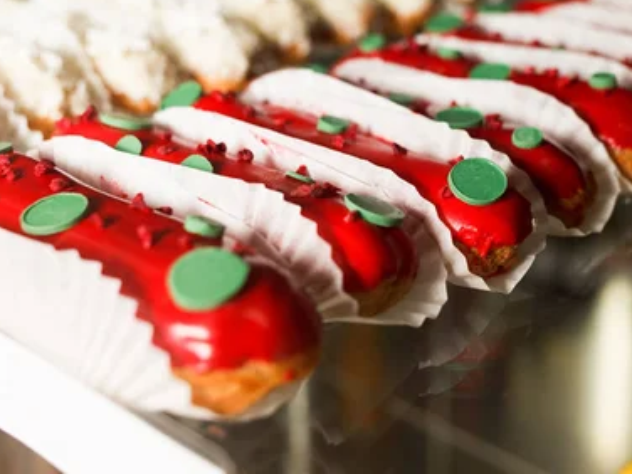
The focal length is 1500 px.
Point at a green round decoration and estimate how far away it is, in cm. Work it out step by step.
Pixel: (205, 278)
Edge pixels: (168, 289), (247, 266)
Apparent size = sqrt((247 - 168)^2 + (289 - 266)^2) = 82 px
Actual size: about 2.1 cm
Depth = focal length * actual size / apparent size = 1500 * 2.1 / 82 = 38.4 cm
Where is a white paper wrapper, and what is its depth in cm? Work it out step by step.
Pixel: (241, 224)
Edge pixels: (52, 140), (436, 315)
Apparent size = sqrt((436 - 52)^2 + (315 - 140)^2) = 422 px
Actual size: about 12.0 cm
Depth = focal length * actual size / apparent size = 1500 * 12.0 / 422 = 42.7 cm
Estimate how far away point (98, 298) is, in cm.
38.4
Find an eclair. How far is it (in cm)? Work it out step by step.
Pixel: (432, 179)
Edge pixels: (173, 91), (543, 232)
Apparent size = sqrt((543 - 173)^2 + (232 - 91)^2) = 396 px
Actual size: about 11.7 cm
Depth = focal length * actual size / apparent size = 1500 * 11.7 / 396 = 44.3 cm
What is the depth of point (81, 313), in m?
0.386
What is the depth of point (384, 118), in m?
0.486
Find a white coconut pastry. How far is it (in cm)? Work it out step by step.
Pixel: (205, 42)
Edge pixels: (162, 5), (244, 78)
Apparent size = sqrt((244 - 162)^2 + (78 - 5)^2) = 110 px
Actual size: about 4.1 cm
Depth = focal length * actual size / apparent size = 1500 * 4.1 / 110 = 55.9 cm
